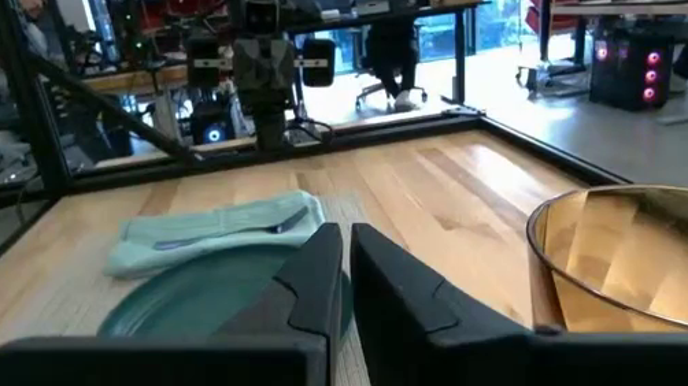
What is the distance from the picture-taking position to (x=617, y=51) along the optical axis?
11.184 feet

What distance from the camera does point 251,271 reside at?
1.419 ft

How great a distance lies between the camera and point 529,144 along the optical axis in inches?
26.26

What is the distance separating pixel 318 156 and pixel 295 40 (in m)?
0.202

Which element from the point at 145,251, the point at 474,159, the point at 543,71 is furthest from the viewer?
the point at 543,71

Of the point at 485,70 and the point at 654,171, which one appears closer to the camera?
the point at 654,171

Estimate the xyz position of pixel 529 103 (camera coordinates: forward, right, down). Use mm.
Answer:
(3890, 1581, -771)

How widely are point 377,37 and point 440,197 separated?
10.553 ft

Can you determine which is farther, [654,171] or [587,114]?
[587,114]

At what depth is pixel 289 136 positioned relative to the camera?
0.776m

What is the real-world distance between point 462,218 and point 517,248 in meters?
0.078

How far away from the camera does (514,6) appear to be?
436.2 centimetres

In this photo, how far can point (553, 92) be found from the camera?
13.369ft

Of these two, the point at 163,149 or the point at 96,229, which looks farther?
the point at 163,149

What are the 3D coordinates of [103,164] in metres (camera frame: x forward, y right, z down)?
(0.808, -0.453, -0.053)

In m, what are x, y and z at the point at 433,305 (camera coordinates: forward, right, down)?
(0.068, 0.013, 0.017)

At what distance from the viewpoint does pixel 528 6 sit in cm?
422.7

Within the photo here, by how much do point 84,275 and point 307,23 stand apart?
0.437 m

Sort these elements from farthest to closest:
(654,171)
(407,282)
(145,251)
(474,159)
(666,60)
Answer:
1. (666,60)
2. (654,171)
3. (474,159)
4. (145,251)
5. (407,282)

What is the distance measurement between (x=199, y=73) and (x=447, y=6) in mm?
2905

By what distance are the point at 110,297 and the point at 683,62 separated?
405.5cm

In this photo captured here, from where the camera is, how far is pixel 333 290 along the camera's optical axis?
0.073m

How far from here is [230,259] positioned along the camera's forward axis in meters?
0.441
